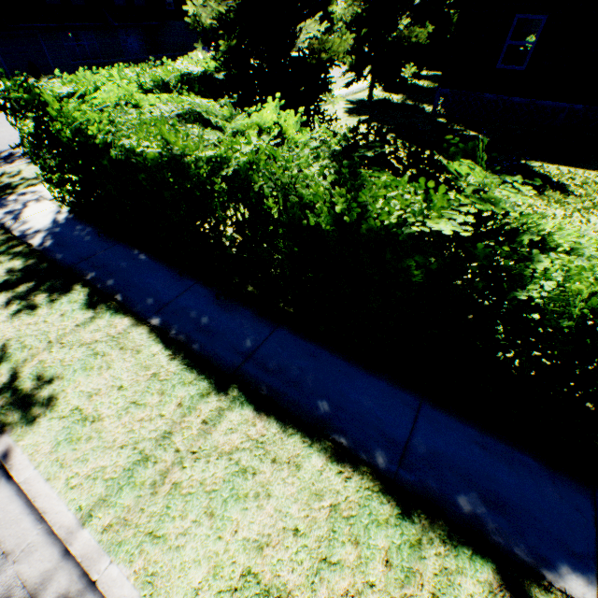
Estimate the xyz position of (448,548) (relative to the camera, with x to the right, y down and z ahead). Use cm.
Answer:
(136, 227, 271)

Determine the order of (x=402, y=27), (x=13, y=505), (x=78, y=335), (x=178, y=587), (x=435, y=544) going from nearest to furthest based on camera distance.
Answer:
1. (x=178, y=587)
2. (x=435, y=544)
3. (x=13, y=505)
4. (x=78, y=335)
5. (x=402, y=27)

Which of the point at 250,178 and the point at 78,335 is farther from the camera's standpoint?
the point at 78,335

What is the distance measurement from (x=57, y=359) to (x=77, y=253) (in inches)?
104

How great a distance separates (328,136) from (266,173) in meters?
1.03

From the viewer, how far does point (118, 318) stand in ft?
15.2

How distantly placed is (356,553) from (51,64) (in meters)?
37.7

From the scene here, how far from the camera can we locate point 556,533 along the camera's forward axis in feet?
9.24

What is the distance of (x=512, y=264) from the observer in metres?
2.83

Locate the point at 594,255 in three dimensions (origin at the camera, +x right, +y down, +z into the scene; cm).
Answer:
(292, -43, 295)

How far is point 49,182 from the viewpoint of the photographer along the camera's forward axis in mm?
6207

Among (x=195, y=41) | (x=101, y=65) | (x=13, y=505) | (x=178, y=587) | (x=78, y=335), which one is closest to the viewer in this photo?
(x=178, y=587)

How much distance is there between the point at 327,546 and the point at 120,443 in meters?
2.41

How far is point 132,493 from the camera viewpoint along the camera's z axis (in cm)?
298

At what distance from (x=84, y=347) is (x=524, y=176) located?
11.8m

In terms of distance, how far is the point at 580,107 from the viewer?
11.6 metres

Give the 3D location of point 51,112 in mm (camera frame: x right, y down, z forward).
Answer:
(-4126, -3112, 4992)

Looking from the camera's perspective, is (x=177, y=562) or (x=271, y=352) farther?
(x=271, y=352)

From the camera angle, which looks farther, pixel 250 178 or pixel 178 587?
pixel 250 178

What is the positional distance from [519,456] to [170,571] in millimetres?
3668

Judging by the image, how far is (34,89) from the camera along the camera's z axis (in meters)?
5.21

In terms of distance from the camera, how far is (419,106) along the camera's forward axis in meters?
15.5

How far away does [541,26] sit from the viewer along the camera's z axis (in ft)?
36.1
